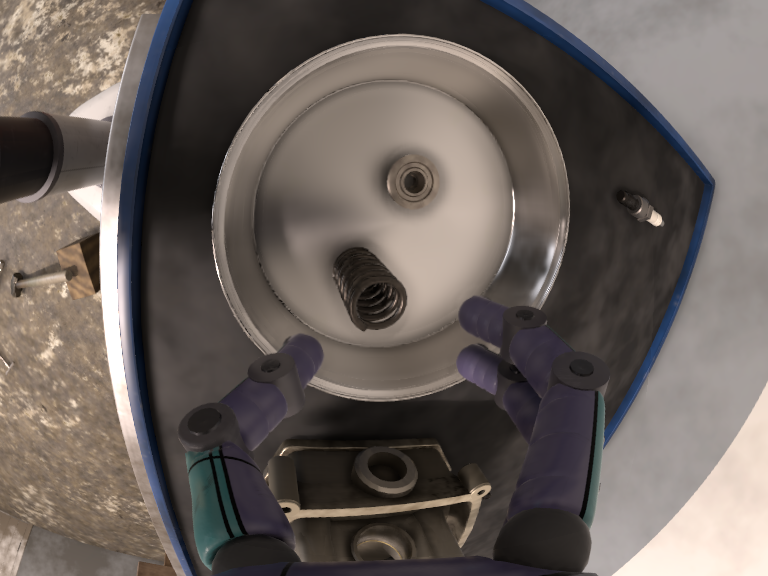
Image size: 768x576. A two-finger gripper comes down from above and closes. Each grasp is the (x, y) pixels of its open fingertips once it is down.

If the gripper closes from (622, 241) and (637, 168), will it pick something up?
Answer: Yes

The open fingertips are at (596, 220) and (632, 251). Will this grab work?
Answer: No

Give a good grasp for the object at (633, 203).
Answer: [[621, 228], [633, 178]]

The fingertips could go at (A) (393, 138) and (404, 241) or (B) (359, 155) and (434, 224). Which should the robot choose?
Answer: B

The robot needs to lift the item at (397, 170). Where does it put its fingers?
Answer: [[361, 172], [451, 182]]

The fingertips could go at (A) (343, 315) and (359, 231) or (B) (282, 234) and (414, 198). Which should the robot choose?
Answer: A

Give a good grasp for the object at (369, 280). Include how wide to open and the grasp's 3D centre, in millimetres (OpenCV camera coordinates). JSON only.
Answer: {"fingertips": [[316, 304], [404, 247]], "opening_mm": 44, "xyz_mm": [-10, -5, 142]}

